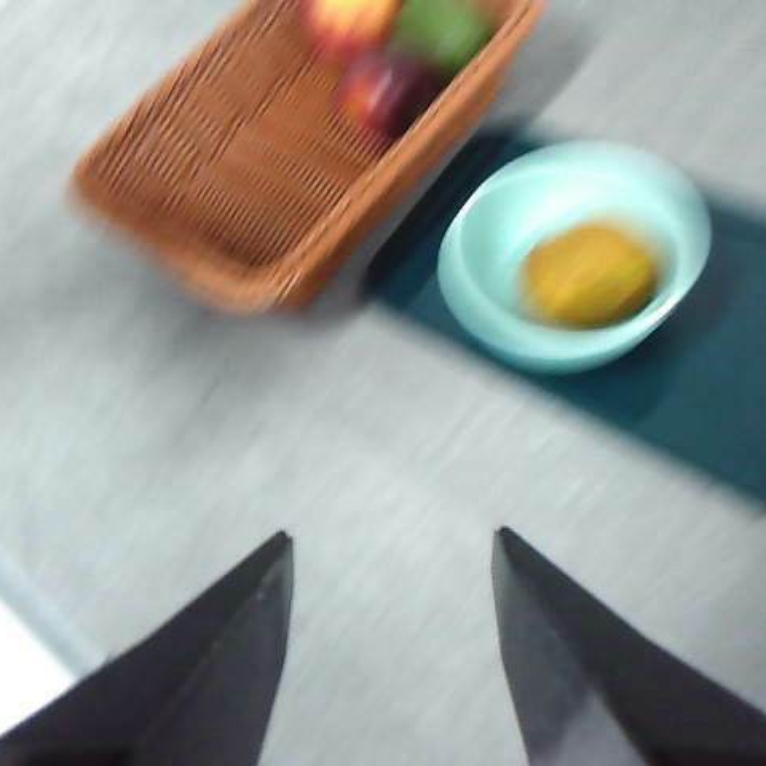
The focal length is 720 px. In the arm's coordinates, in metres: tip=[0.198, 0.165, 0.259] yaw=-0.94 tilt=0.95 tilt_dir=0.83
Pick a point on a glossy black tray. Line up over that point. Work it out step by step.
Glossy black tray: pixel (750, 383)
Going straight down, the gripper lands at: (523, 721)
Offset right in the image ≈ 0.127 m
Offset up in the image ≈ 0.151 m
Image right, in the arm's axes = (cos(yaw), sin(yaw)) = (cos(-0.94), sin(-0.94)) = (0.590, -0.808)
Image up, in the arm's axes = (-sin(yaw), cos(yaw)) = (0.808, 0.590)
Move = offset right * image right + offset up * image up = 0.127 * (0.590, -0.808) + 0.151 * (0.808, 0.590) = (0.197, -0.014) m
Target = tip + move = (0.198, 0.165) + (0.197, -0.014) = (0.395, 0.151) m
Distance to move = sqrt(0.197^2 + (-0.014)^2) = 0.197 m
Lined up to begin with (within 0.02 m)? 0.197 >= 0.02, so no
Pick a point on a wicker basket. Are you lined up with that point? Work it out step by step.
Wicker basket: pixel (236, 171)
Going straight down, the gripper lands at: (523, 721)
Offset right in the image ≈ -0.165 m
Offset up in the image ≈ 0.349 m
Image right, in the arm's axes = (cos(yaw), sin(yaw)) = (cos(-0.94), sin(-0.94)) = (0.590, -0.808)
Image up, in the arm's axes = (-sin(yaw), cos(yaw)) = (0.808, 0.590)
Move = offset right * image right + offset up * image up = -0.165 * (0.590, -0.808) + 0.349 * (0.808, 0.590) = (0.185, 0.339) m
Target = tip + move = (0.198, 0.165) + (0.185, 0.339) = (0.383, 0.504) m
Distance to move = sqrt(0.185^2 + 0.339^2) = 0.386 m
Lined up (within 0.02 m)? 0.386 >= 0.02, so no
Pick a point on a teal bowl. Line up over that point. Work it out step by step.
Teal bowl: pixel (559, 187)
Going straight down, the gripper lands at: (523, 721)
Offset right in the image ≈ 0.048 m
Offset up in the image ≈ 0.260 m
Image right, in the arm's axes = (cos(yaw), sin(yaw)) = (cos(-0.94), sin(-0.94)) = (0.590, -0.808)
Image up, in the arm's axes = (-sin(yaw), cos(yaw)) = (0.808, 0.590)
Move = offset right * image right + offset up * image up = 0.048 * (0.590, -0.808) + 0.260 * (0.808, 0.590) = (0.238, 0.115) m
Target = tip + move = (0.198, 0.165) + (0.238, 0.115) = (0.436, 0.280) m
Distance to move = sqrt(0.238^2 + 0.115^2) = 0.264 m
Lined up to begin with (within 0.02 m)? 0.264 >= 0.02, so no
